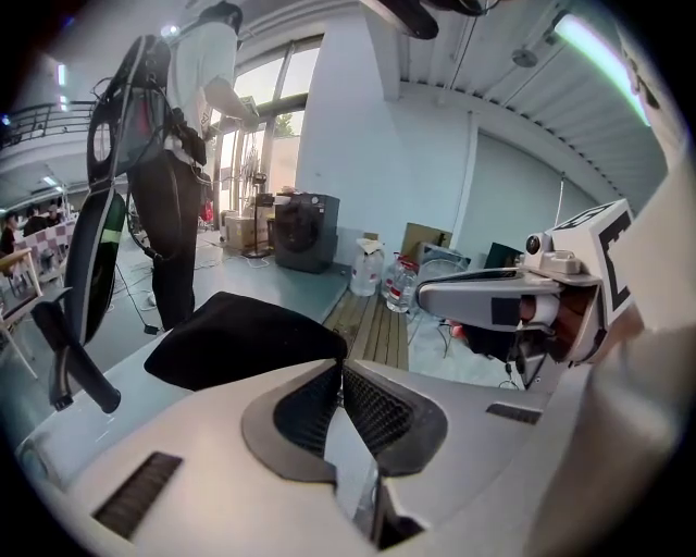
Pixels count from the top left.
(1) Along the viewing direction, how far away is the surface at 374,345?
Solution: 121.5 cm from the camera.
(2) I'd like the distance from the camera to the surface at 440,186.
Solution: It's 176.1 cm away.
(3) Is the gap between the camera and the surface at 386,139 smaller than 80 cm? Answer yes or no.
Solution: No.
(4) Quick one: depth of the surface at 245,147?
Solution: Around 249.1 cm.
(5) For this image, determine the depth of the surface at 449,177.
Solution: 168.9 cm, roughly.
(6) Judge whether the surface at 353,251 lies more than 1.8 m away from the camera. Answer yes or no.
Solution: Yes.
